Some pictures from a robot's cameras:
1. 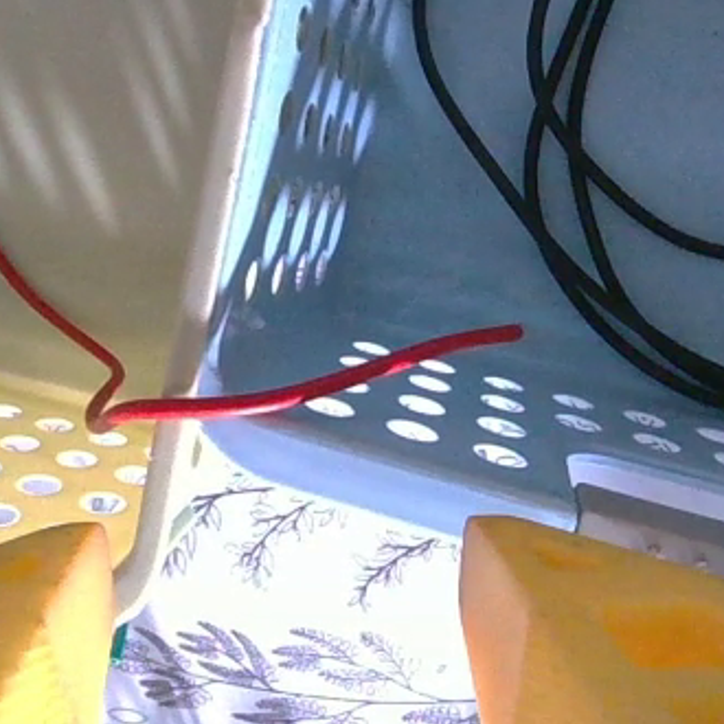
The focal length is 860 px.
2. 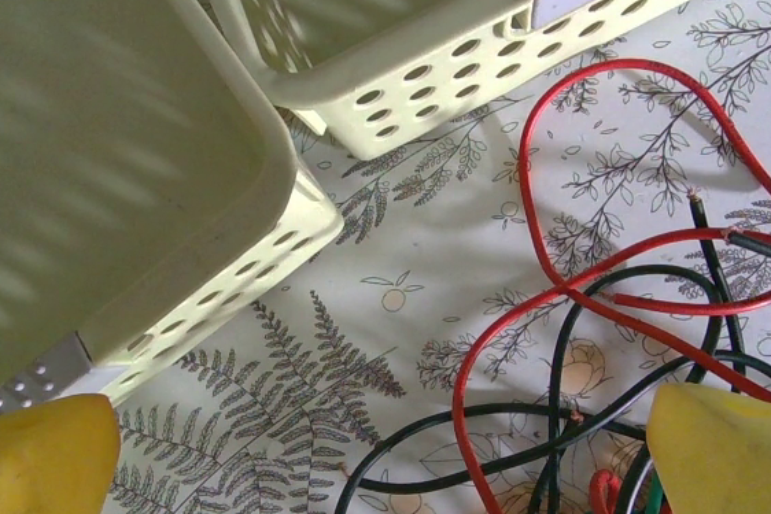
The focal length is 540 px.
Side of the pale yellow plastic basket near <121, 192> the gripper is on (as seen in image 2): right
